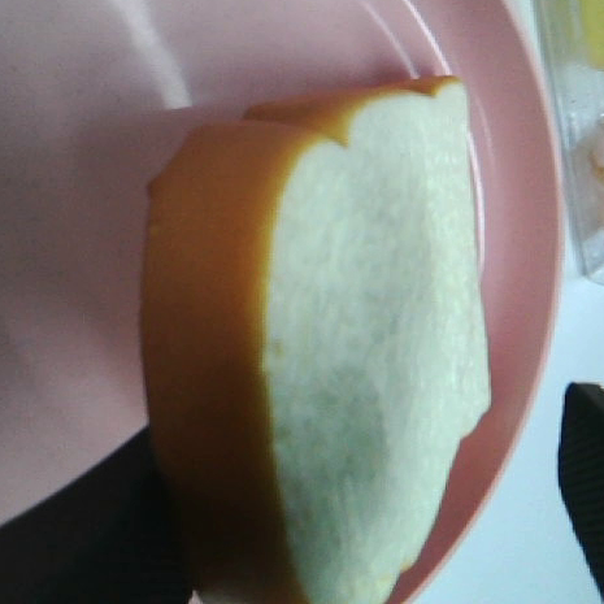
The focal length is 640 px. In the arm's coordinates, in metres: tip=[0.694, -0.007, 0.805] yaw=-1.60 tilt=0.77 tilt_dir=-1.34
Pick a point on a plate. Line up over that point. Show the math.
Plate: at (99, 72)
Where the gripper would land: (210, 348)
Error right in the image ≈ -0.023 m
Error up in the image ≈ 0.067 m
Image right, in the arm's axes = (cos(yaw), sin(yaw)) = (cos(-1.60), sin(-1.60)) = (-0.029, -1.000)
Image up, in the arm's axes = (-sin(yaw), cos(yaw)) = (1.000, -0.029)
Move = error right × image right + error up × image up = -0.023 × (-0.029, -1.000) + 0.067 × (1.000, -0.029) = (0.068, 0.021) m
Target = tip + move = (0.694, -0.007) + (0.068, 0.021) = (0.762, 0.014) m
Distance to move = √(0.068² + 0.021²) = 0.071 m
Lined up already (within 0.02 m)? 0.071 ≥ 0.02, so no
